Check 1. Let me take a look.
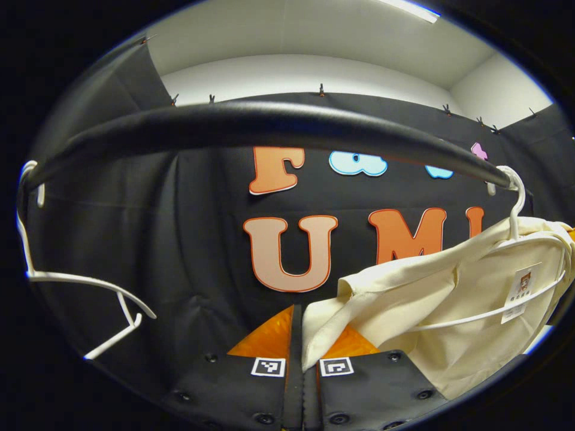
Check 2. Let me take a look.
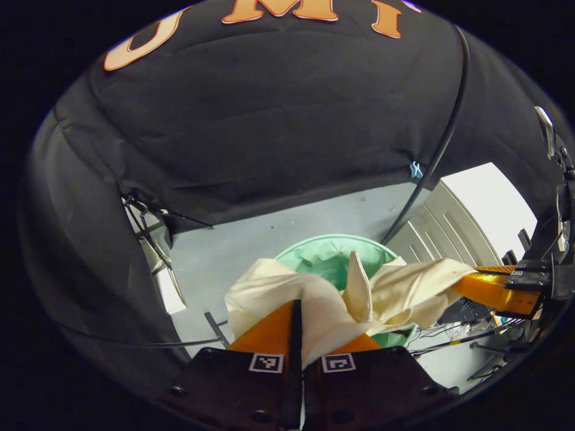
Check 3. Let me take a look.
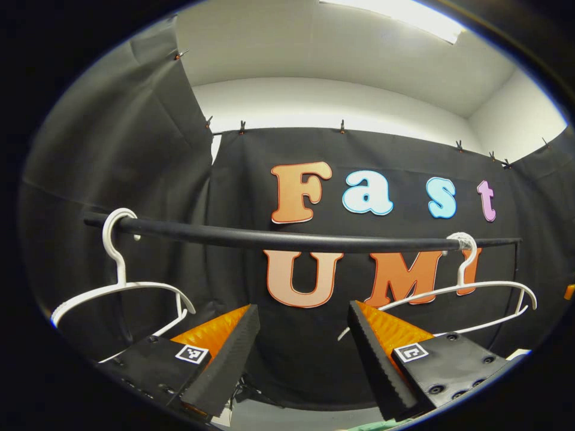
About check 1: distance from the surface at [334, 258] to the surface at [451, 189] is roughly 23.6 in
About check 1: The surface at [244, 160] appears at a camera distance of 28.4 in.
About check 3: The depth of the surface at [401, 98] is 45.9 in.
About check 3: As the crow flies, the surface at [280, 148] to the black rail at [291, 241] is 34.9 in.
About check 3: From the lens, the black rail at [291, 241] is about 6.2 in away.
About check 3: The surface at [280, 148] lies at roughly 37.0 in from the camera.
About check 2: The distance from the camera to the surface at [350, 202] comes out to 43.9 in.
